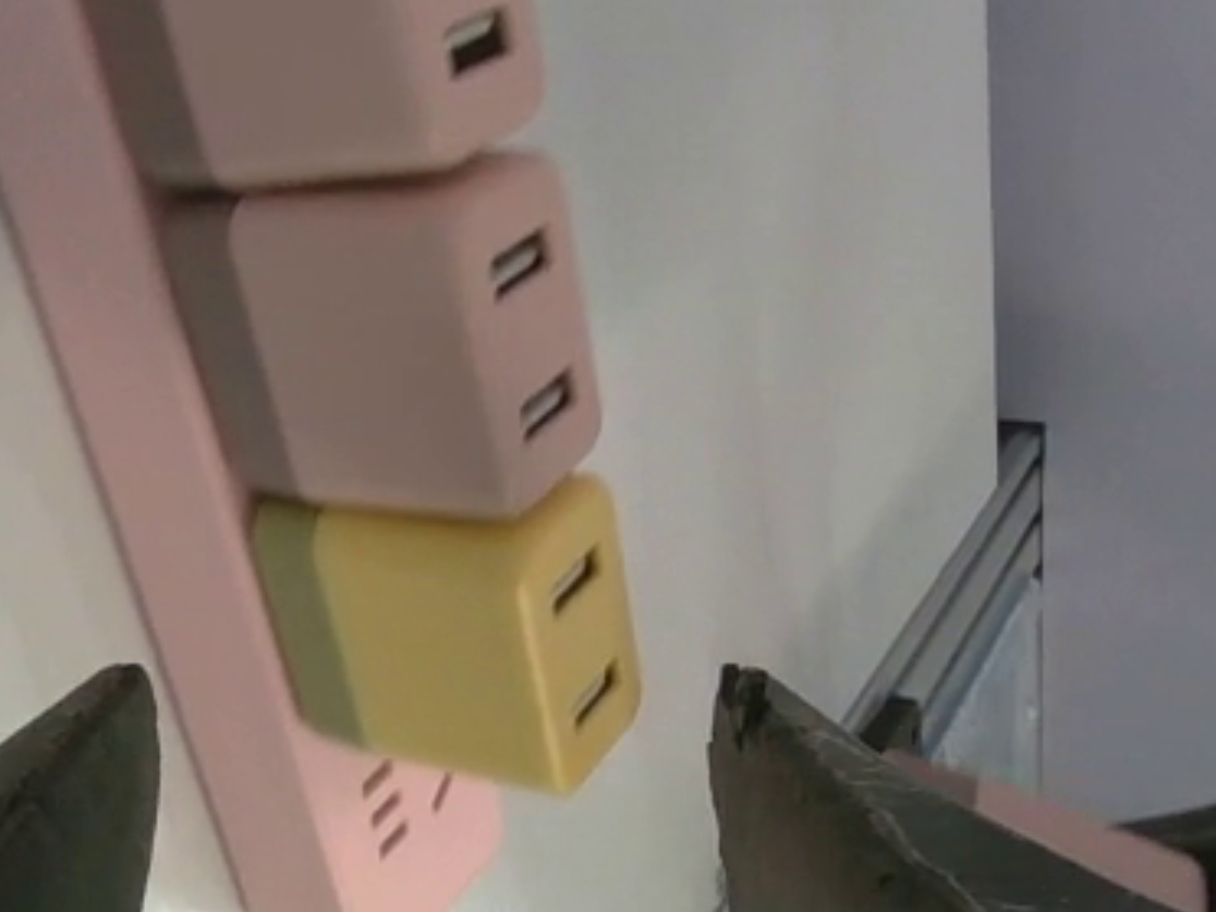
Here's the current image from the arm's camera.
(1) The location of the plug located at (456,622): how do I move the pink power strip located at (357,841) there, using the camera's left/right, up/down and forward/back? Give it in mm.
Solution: right by 15, up by 38, back by 45
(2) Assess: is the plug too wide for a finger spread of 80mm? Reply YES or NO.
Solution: NO
